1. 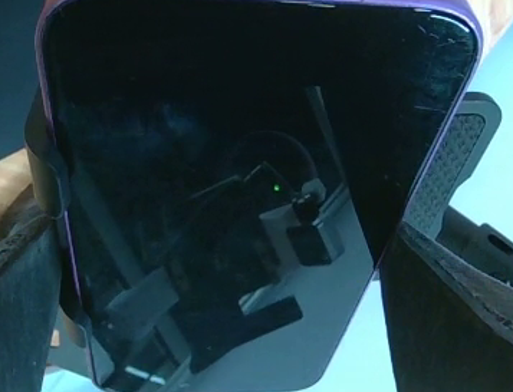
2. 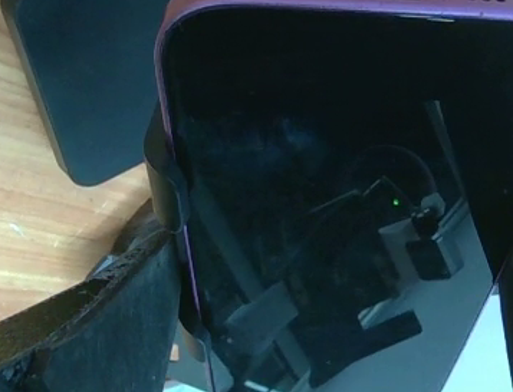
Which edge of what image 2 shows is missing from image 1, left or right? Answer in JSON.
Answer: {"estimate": "left"}
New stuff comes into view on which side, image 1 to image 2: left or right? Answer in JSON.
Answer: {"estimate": "left"}
